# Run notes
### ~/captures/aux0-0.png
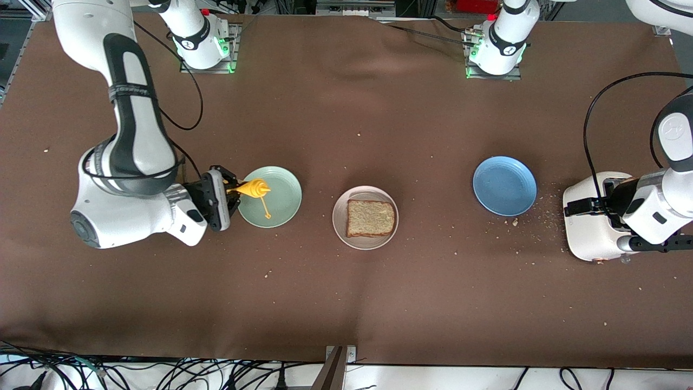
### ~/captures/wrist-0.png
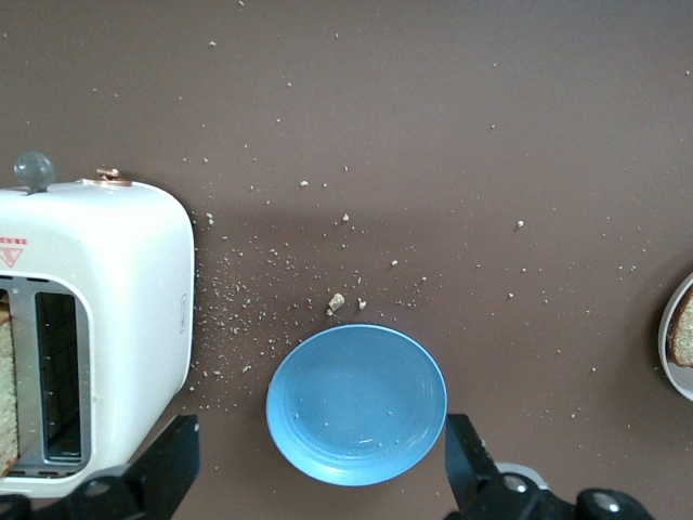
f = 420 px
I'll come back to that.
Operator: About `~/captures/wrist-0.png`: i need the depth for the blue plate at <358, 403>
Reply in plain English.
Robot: Relative to the camera, the blue plate at <358, 403> sits at a depth of 475 mm.
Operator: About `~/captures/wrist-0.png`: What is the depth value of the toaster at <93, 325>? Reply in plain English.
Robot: The picture puts the toaster at <93, 325> at a depth of 271 mm.
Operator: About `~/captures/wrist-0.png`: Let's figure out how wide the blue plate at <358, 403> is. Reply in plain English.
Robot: The blue plate at <358, 403> has a width of 198 mm.
